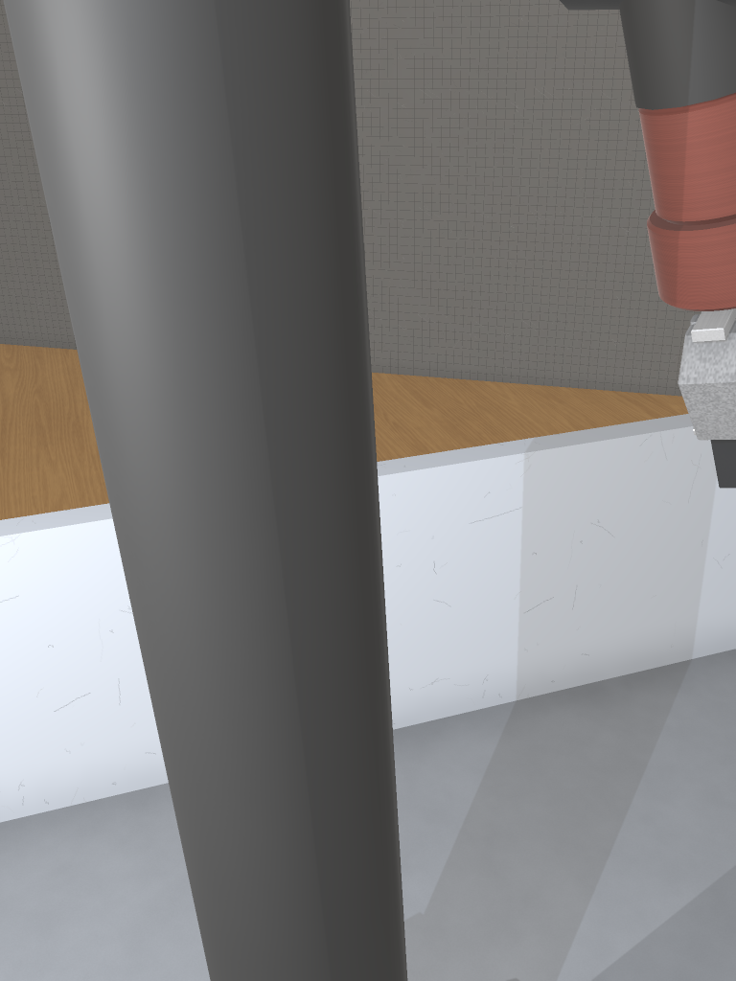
Could you estimate how far the surface at x=167, y=447 is from the camera? -> About 18 cm from the camera.
Could you estimate how far the surface at x=404, y=164 is from the camera? -> About 316 cm from the camera.
Could you estimate how far the surface at x=105, y=559 is from the camera? -> About 56 cm from the camera.
Could you estimate how far the surface at x=576, y=270 is from the camera? -> About 316 cm from the camera.
Could you estimate how far the surface at x=258, y=339 is from the camera? -> About 17 cm from the camera.
Could you estimate how far the surface at x=76, y=402 is from the camera? -> About 328 cm from the camera.
